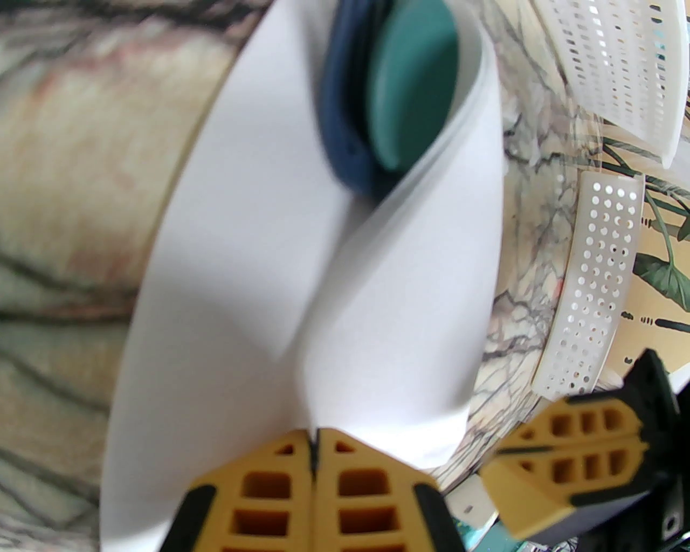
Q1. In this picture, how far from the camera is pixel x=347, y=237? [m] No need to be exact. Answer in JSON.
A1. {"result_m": 0.08}

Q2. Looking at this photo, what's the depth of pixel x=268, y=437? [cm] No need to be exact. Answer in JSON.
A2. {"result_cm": 9}

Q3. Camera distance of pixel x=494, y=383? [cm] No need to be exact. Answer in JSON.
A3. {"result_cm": 23}

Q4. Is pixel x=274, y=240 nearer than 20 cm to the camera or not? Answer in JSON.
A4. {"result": true}

